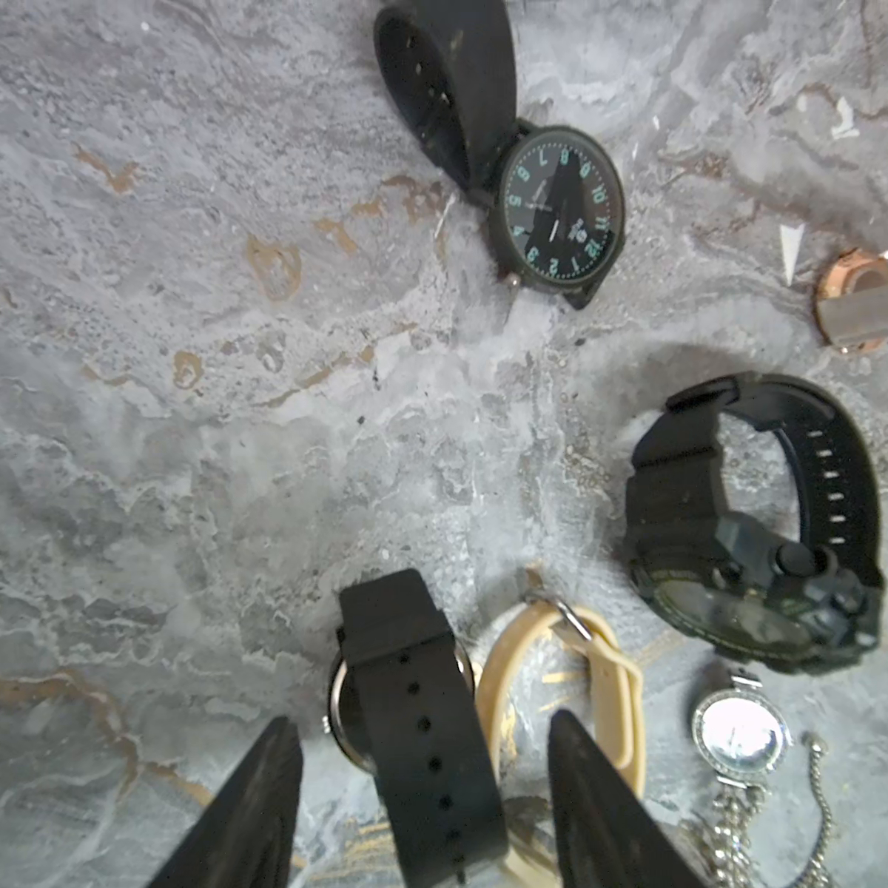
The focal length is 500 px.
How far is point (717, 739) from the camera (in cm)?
15.4
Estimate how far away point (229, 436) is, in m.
0.127
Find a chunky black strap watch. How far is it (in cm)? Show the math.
Pixel: (423, 738)
Edges: (365, 747), (477, 714)
Size in pixels = sqrt((477 - 365)^2 + (747 - 714)^2) = 117 px
Physical size: about 2.1 cm
Distance = focal length * physical size / size in pixels = 500 * 2.1 / 117 = 9.0 cm
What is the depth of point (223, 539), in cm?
12.7
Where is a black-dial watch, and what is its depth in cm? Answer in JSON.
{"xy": [784, 599], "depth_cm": 10.9}
